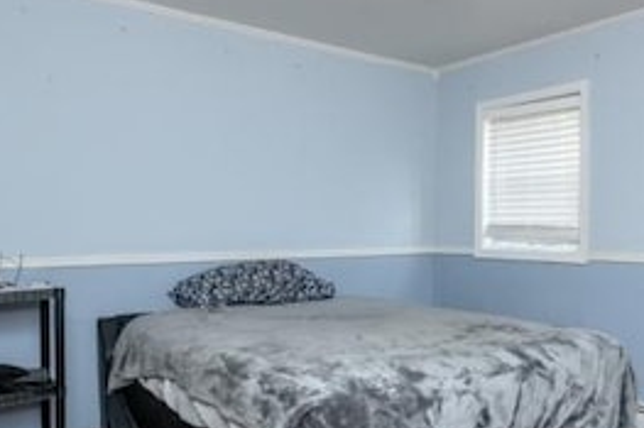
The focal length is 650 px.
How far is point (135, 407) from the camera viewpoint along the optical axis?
3.05m

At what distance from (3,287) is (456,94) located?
2977 millimetres

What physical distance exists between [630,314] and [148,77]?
2.88m

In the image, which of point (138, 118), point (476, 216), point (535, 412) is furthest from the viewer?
point (476, 216)

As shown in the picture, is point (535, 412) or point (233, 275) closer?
point (535, 412)

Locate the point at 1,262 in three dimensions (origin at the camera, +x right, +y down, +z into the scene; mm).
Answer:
(-1408, 238, 3388)

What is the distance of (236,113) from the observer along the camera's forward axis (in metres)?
3.99

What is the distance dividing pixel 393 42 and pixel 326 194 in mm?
1058

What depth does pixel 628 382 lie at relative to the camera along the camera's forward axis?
7.39ft

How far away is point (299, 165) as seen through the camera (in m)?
4.21

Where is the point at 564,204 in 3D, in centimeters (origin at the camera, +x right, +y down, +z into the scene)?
(150, -6, 378)

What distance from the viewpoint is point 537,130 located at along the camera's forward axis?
4.00 meters

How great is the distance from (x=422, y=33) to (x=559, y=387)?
8.33 ft

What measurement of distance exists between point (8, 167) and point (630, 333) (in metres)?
3.20

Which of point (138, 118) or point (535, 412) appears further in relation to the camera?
point (138, 118)

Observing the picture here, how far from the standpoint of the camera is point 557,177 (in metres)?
3.84

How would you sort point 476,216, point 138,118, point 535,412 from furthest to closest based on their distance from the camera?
point 476,216 > point 138,118 > point 535,412

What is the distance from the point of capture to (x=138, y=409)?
9.88 feet

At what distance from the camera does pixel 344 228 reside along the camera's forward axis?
14.3 ft

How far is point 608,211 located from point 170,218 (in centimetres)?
243

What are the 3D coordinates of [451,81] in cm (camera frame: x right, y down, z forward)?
(97, -95, 465)

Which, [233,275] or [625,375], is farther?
[233,275]

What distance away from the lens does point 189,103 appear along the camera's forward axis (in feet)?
12.6
